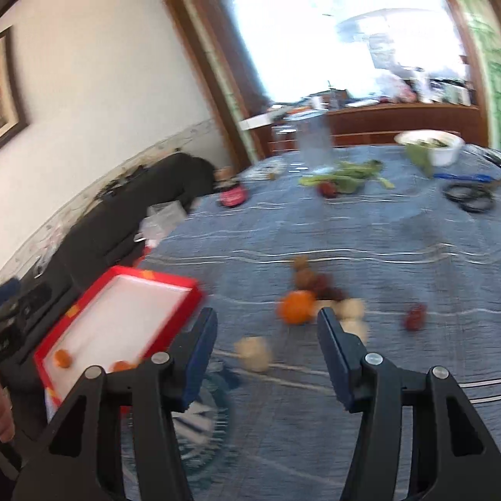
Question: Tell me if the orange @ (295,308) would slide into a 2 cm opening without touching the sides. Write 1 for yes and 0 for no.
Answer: 0

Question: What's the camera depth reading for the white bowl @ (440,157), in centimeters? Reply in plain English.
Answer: From where the picture was taken, the white bowl @ (440,157) is about 33.8 cm away.

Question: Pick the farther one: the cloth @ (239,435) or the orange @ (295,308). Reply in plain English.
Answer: Between the orange @ (295,308) and the cloth @ (239,435), the one that lies farther from the camera is the orange.

